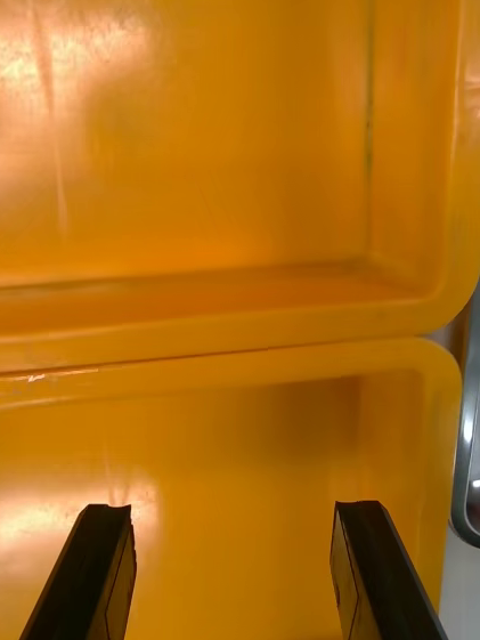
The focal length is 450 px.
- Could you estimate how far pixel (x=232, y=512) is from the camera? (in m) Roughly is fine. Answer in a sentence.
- I'd say 0.27 m.
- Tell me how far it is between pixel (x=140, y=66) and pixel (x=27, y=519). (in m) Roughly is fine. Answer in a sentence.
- It comes to 0.25 m.
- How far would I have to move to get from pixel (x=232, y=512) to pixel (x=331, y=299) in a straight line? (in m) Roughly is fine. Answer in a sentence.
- It's about 0.16 m.
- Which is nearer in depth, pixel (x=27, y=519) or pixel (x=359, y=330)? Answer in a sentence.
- Pixel (x=359, y=330) sits closer.
